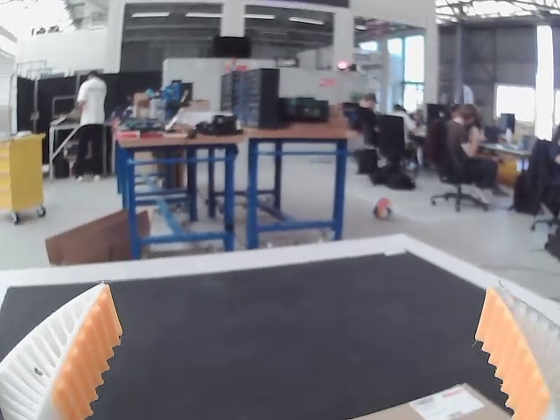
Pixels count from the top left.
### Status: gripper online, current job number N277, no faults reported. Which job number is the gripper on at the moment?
The current job number is N277.

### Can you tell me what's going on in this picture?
A gripper with ribbed orange and white fingers is held over a dark tabletop with a cardboard box at its near edge, in a large workshop where people are working among benches and desks.

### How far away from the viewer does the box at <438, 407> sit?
around 0.42 meters

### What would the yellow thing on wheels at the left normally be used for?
Storing and moving tools

